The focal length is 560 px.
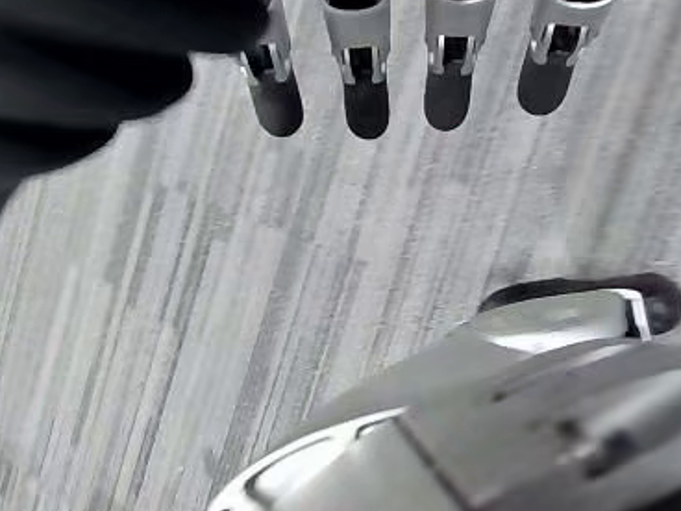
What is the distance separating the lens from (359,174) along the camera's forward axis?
2.158ft

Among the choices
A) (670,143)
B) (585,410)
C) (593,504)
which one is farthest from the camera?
(670,143)

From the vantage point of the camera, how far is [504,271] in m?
0.59

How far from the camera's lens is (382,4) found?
0.11m

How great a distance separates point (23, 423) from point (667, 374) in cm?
99.3

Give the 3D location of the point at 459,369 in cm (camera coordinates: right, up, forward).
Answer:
(5.5, -5.2, 26.3)

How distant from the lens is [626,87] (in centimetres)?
53.9

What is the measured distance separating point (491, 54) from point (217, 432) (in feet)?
1.93

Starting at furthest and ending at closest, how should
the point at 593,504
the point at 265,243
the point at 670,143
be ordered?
the point at 265,243 → the point at 670,143 → the point at 593,504

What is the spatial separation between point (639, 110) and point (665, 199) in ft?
0.29

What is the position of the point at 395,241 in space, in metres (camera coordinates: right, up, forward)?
(0.063, 0.017, 0.641)

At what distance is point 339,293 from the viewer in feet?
2.21

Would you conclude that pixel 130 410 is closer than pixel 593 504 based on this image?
No

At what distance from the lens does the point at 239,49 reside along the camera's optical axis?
0.07m

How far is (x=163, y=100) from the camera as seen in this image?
7.5cm

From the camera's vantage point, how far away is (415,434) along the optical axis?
141mm

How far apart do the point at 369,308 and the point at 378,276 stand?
3.9 centimetres

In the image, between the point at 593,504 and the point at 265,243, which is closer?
the point at 593,504

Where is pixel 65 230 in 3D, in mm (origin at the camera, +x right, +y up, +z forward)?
(-426, 40, 871)

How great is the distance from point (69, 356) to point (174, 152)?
36.4cm

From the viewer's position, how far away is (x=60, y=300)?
881 mm

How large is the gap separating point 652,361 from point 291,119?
13.6cm
